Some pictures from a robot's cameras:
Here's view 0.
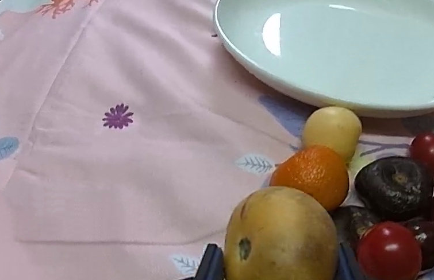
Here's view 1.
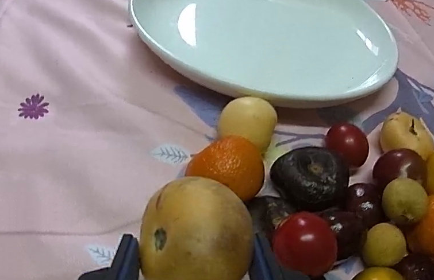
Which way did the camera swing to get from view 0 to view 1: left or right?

Right.

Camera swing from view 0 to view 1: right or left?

Right.

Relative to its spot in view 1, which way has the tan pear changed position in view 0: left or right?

Right.

